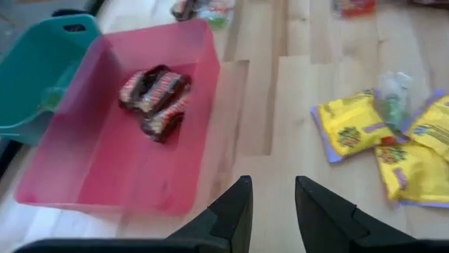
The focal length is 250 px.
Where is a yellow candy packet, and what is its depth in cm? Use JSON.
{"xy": [426, 183], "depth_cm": 22.9}
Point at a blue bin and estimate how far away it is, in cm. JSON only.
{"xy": [40, 62], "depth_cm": 42.1}
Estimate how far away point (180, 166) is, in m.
0.248
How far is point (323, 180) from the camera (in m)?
0.264
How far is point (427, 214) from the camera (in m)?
0.228
